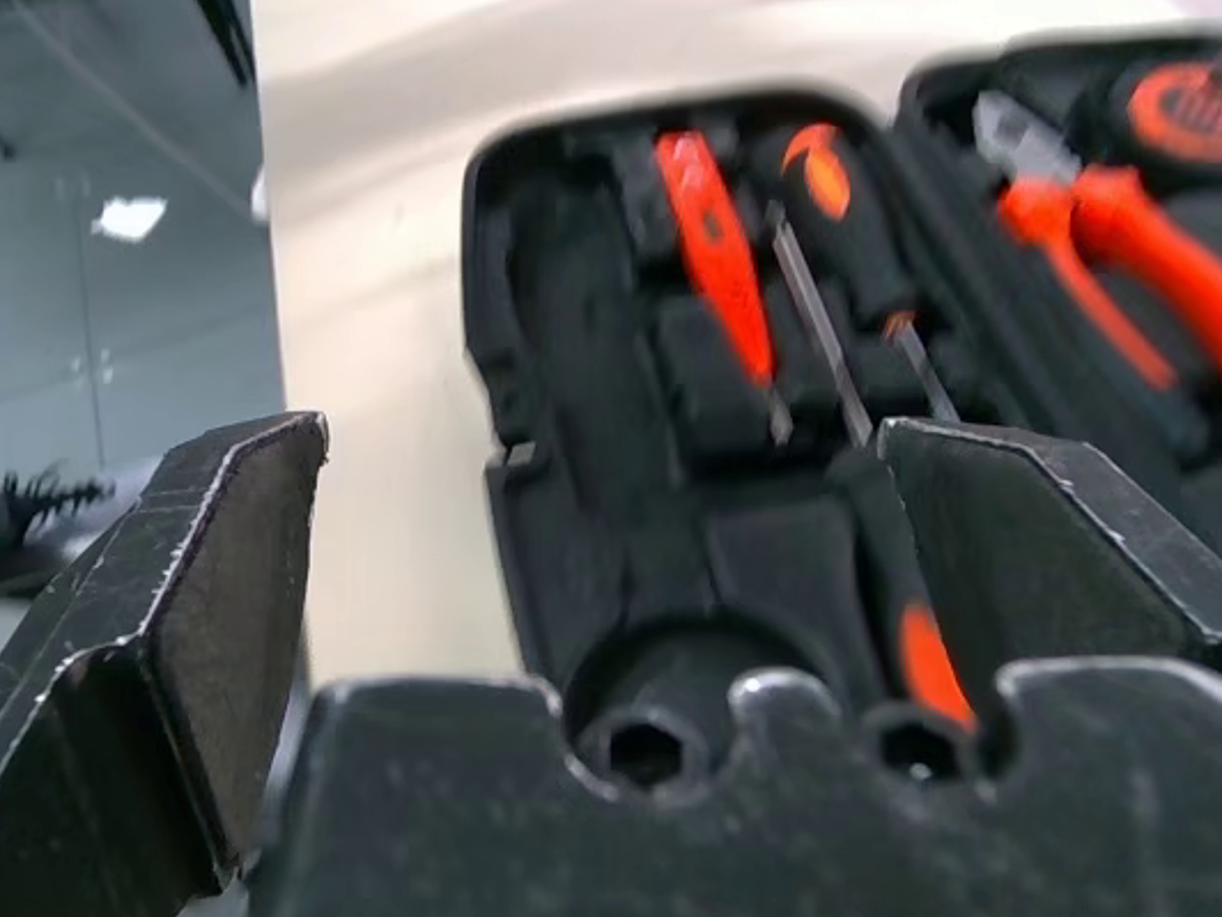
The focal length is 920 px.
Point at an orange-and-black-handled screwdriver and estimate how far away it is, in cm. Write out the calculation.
Location: (717, 253)
Edges: (701, 295), (755, 278)
Size in pixels = √((755 − 701)² + (295 − 278)²) = 57 px
True size ≈ 1.7 cm
Depth = focal length × true size ÷ size in pixels = 920 × 1.7 ÷ 57 = 27.4 cm
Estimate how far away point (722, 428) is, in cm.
23.6
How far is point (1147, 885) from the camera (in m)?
0.041
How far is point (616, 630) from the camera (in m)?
0.206
